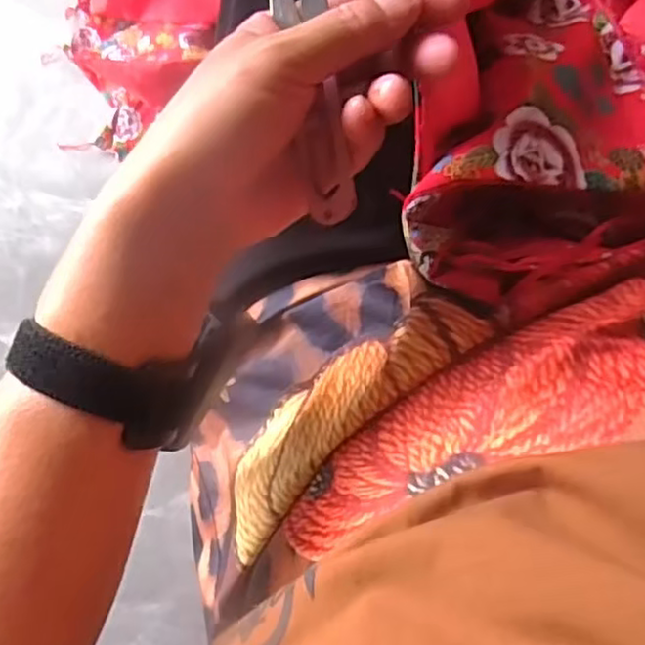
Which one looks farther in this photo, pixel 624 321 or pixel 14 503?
pixel 624 321

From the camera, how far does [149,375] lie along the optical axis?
250 mm

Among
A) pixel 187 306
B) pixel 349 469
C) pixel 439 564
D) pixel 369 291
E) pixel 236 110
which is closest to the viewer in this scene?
pixel 439 564

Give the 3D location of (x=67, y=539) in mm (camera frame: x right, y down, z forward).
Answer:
(-92, 78, 245)

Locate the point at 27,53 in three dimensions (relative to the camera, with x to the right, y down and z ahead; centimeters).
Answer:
(-42.5, -38.9, 95.1)

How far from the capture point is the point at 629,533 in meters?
0.201

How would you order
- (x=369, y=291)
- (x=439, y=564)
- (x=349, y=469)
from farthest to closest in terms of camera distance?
(x=369, y=291)
(x=349, y=469)
(x=439, y=564)

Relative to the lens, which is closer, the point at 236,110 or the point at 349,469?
the point at 236,110

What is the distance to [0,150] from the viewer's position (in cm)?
95.7

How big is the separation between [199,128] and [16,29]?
0.896m

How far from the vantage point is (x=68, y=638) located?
0.262 m

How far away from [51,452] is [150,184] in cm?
10.0

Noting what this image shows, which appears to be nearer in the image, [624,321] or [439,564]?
[439,564]

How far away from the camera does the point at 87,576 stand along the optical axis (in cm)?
25.7

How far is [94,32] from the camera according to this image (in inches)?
36.68

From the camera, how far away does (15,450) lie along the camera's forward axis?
0.770ft

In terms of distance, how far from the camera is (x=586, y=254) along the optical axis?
0.320m

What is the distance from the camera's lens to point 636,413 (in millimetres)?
247

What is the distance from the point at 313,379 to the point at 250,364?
36 mm

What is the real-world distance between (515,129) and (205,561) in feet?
0.903

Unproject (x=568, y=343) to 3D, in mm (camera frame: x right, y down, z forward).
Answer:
(96, 8, 276)

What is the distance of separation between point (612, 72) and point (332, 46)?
0.209 meters

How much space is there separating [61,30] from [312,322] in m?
0.801
